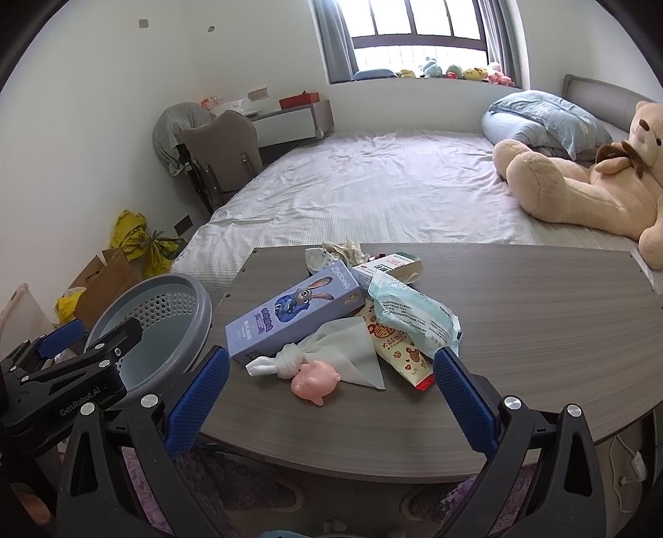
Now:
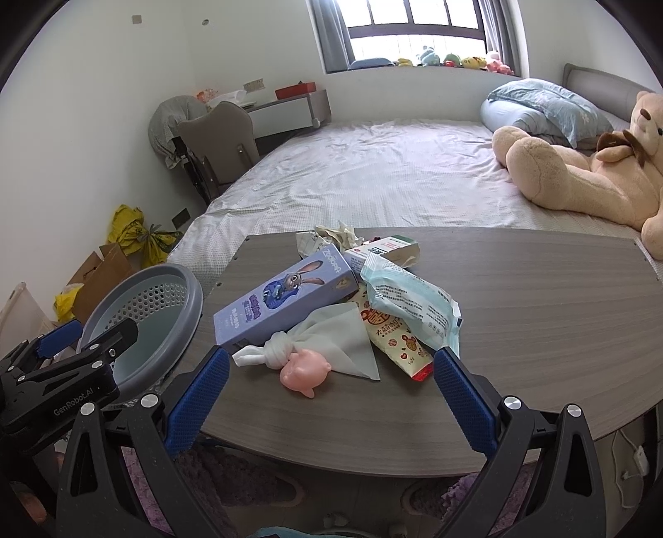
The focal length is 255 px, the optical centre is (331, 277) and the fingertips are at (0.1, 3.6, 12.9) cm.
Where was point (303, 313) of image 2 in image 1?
[313, 326]
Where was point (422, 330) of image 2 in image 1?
[425, 343]
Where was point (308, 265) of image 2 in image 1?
[318, 281]
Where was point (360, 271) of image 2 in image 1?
[368, 287]
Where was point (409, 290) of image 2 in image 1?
[413, 306]
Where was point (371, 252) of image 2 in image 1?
[377, 269]
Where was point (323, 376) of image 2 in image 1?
[333, 385]
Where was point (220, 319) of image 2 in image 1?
[232, 330]
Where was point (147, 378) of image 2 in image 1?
[157, 385]
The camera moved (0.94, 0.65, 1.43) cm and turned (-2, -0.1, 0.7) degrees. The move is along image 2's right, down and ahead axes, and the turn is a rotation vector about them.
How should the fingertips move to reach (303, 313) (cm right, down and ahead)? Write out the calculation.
In image 1: (313, 326)
Lens distortion: small
Without the rotation = (313, 326) rotated by (2, 0.1, -0.7) degrees = (314, 317)
Parallax in x = 314 - 303 = 11 px
Pixels from centre = 314 - 331 = -17 px
Depth = (focal length · move right - pixels from centre · move ahead) / parallax = (255 · 0.94 - (-17) · 1.43) / 11 = (239.7 - (-24.31)) / 11 = 264.01 / 11 = 24.0 cm
Right of the camera = (x - centre x) · depth / focal length = (303 - 331) · 24.0 / 255 = -2.6 cm
Down from the camera = (y - centre y) · depth / focal length = (313 - 277) · 24.0 / 255 = 3.4 cm
Offset = (right, down, depth) - fingertips = (-2.6, 3.4, 24.0) - (0.1, 3.6, 12.9) = (-2.7, -0.2, 11.1) cm
Would the fingertips close on that exact spot? no
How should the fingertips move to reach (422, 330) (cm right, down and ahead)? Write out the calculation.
In image 1: (425, 343)
Lens distortion: small
Without the rotation = (425, 343) rotated by (2, 0.1, -0.7) degrees = (425, 332)
Parallax in x = 425 - 422 = 3 px, too small to triangulate
Depth ≈ 19.2 cm
Right of the camera ≈ 7.3 cm
Down from the camera ≈ 4.2 cm
Offset = (right, down, depth) - fingertips = (7.3, 4.2, 19.2) - (0.1, 3.6, 12.9) = (7.2, 0.6, 6.3) cm
Would the fingertips close on that exact spot? no
